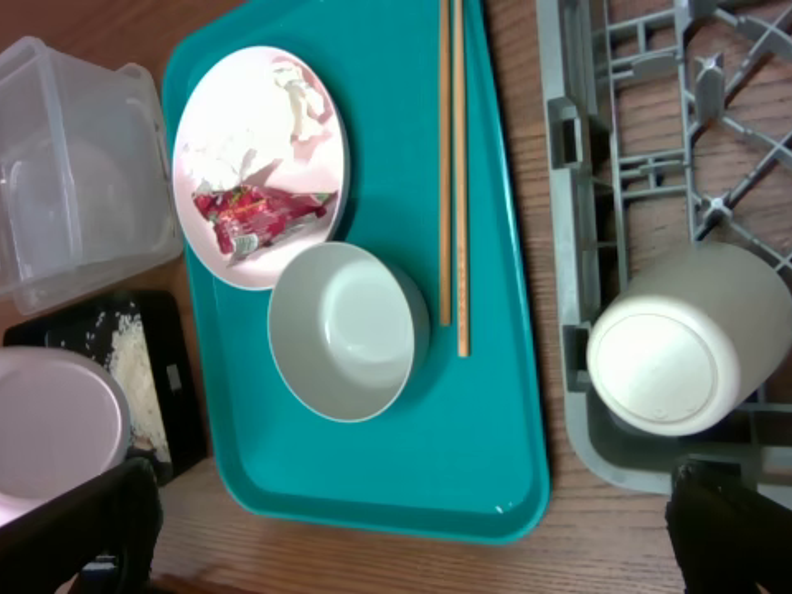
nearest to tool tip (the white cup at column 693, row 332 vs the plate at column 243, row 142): white cup
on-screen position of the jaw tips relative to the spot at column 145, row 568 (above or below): above
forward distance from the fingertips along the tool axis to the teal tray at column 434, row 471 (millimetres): 224
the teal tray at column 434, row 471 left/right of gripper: right
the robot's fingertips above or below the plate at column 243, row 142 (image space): below
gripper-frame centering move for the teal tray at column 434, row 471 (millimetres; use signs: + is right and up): (14, -202)
